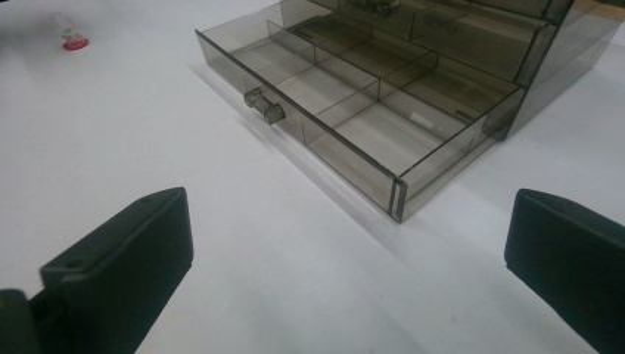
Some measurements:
Input: Looking at this photo, what's the depth of pixel (64, 189)? I need it in m.
Output: 0.189 m
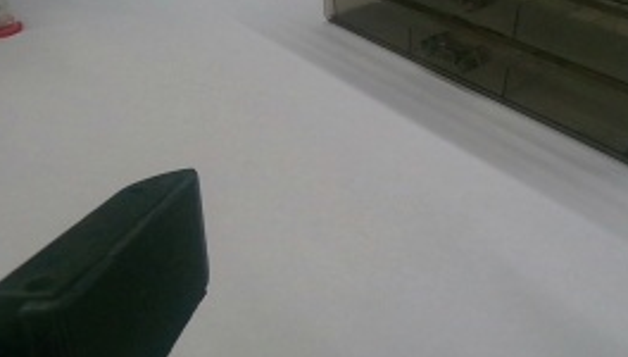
Input: Looking at this photo, what's the depth of pixel (67, 89)? I need it in m.
Output: 0.307 m
